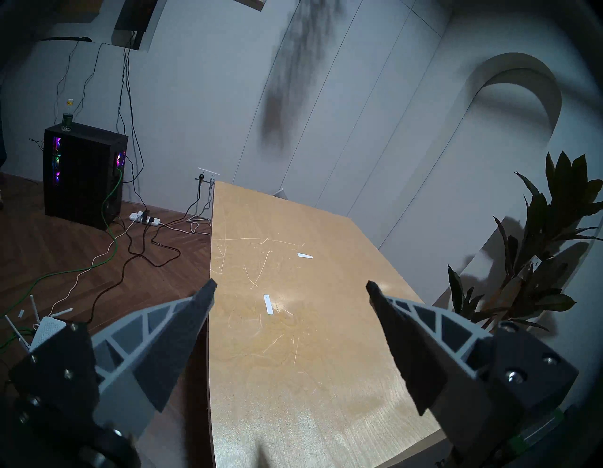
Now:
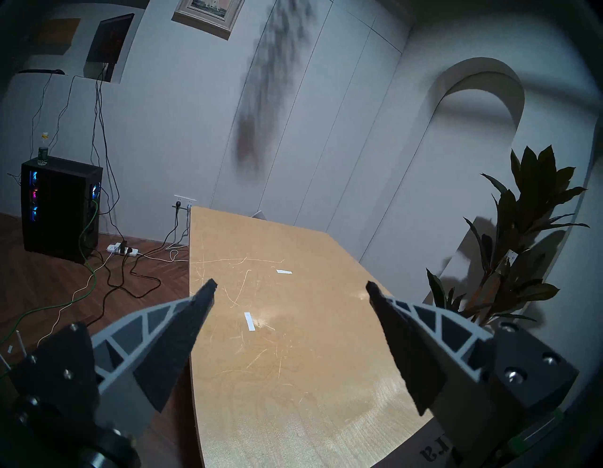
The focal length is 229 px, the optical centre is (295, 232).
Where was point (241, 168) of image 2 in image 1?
[266, 145]
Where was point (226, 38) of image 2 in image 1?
[259, 9]
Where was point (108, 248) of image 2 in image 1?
[131, 216]
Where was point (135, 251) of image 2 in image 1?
[157, 221]
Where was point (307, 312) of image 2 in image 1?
[325, 300]
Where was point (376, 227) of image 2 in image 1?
[399, 216]
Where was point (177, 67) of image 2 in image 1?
[207, 37]
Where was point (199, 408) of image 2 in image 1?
[213, 391]
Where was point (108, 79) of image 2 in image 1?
[137, 47]
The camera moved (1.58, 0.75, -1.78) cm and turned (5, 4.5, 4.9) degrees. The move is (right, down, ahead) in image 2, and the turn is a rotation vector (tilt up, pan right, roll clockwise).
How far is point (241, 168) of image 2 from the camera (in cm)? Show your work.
In image 1: (266, 145)
Lens distortion: small
With the camera's turn undone = (266, 145) rotated by (-5, -4.5, -4.9) degrees = (242, 170)
Shift in y = 170 - 168 = 2 px, too small to triangulate
Estimated depth ~ 180.0 cm
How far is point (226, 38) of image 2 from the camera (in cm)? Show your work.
In image 1: (259, 9)
Lens distortion: too large to triangulate
Estimated depth ~ 135.1 cm
